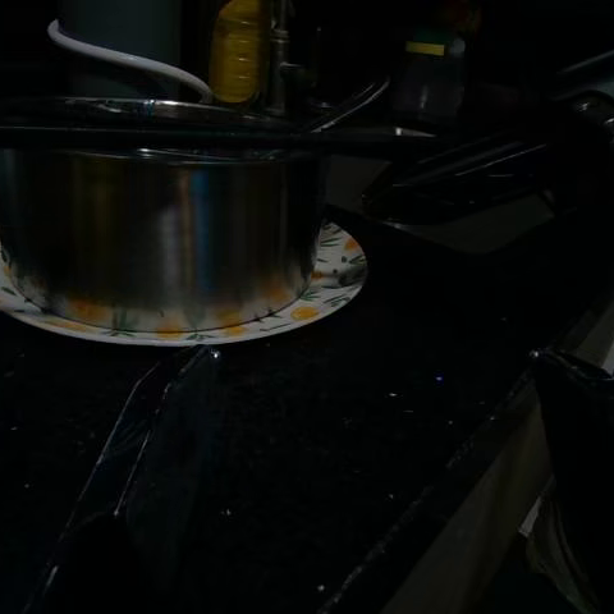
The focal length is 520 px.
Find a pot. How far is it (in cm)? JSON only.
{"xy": [140, 239], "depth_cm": 18.4}
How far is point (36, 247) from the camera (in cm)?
19.5
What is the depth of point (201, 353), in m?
0.099
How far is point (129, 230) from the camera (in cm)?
18.2
